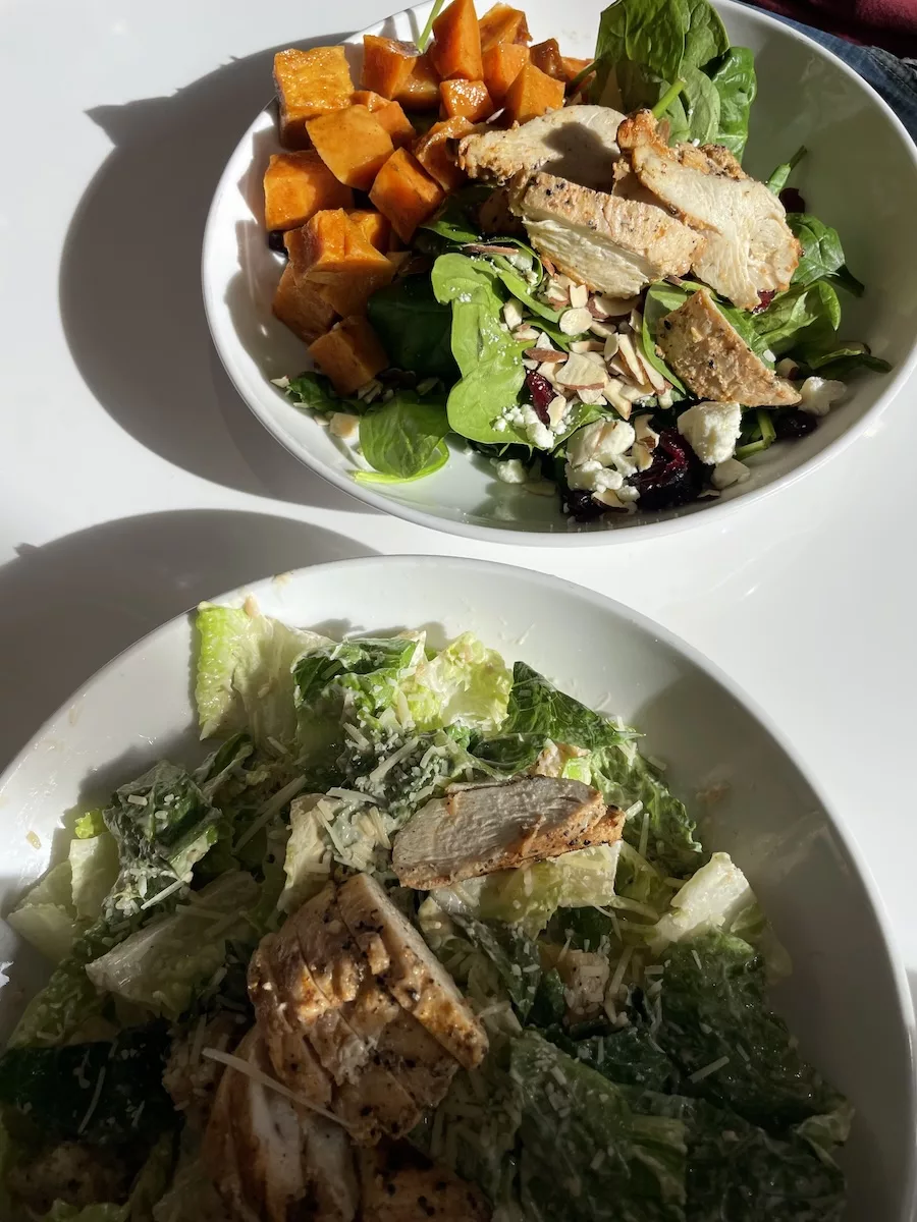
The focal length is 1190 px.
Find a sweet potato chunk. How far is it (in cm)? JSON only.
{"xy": [331, 246], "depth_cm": 35.3}
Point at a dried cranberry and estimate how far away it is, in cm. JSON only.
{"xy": [670, 475], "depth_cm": 35.4}
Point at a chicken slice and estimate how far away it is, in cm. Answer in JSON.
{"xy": [499, 830], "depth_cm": 30.1}
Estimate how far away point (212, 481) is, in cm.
36.9
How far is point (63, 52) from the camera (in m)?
0.43
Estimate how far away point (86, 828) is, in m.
0.31
